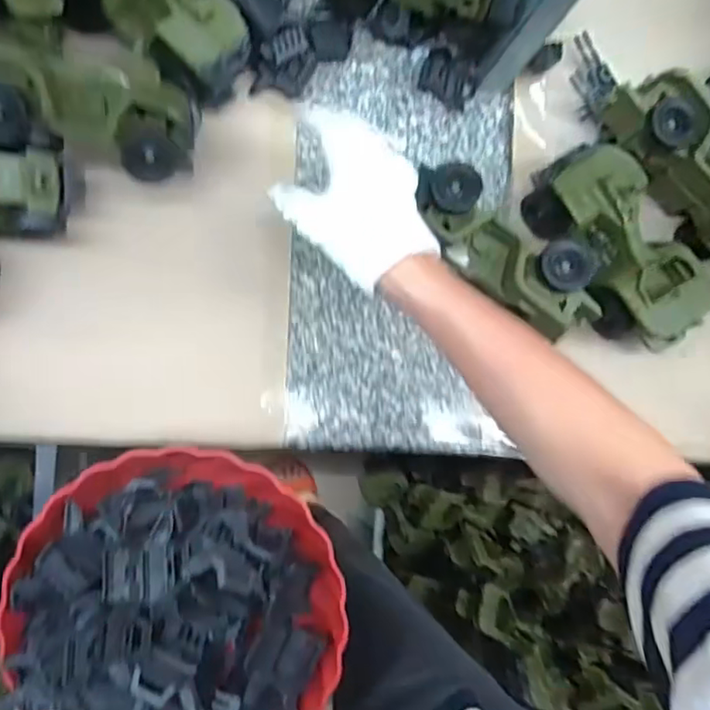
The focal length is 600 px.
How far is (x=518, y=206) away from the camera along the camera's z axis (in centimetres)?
61.0

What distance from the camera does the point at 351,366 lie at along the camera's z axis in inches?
22.10

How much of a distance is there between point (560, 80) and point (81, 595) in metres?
0.629

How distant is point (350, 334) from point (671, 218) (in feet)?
1.140

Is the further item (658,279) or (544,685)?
(544,685)

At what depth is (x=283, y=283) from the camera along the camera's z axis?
0.559 m

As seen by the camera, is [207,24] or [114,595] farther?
[207,24]

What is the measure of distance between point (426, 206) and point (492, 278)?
87mm

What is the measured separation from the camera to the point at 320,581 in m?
0.443

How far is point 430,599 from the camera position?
37.62 inches

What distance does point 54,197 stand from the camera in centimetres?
47.3

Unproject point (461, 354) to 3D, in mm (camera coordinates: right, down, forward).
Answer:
(69, 0, 411)

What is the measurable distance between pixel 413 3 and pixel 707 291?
363 millimetres

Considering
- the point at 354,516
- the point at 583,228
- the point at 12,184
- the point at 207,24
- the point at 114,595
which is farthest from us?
the point at 354,516

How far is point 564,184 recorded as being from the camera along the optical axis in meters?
0.553

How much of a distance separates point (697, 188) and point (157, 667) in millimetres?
608

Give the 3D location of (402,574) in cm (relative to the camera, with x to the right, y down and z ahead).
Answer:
(7.8, 38.7, 105.0)

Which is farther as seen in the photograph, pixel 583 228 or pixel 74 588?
pixel 583 228

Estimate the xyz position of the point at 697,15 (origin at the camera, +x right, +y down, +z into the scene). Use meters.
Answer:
(0.366, -0.368, 0.711)

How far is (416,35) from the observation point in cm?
60.0

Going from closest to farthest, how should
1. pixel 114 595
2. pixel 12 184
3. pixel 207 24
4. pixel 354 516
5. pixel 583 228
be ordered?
pixel 114 595, pixel 12 184, pixel 207 24, pixel 583 228, pixel 354 516

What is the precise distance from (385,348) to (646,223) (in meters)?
0.307

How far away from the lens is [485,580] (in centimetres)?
96.1
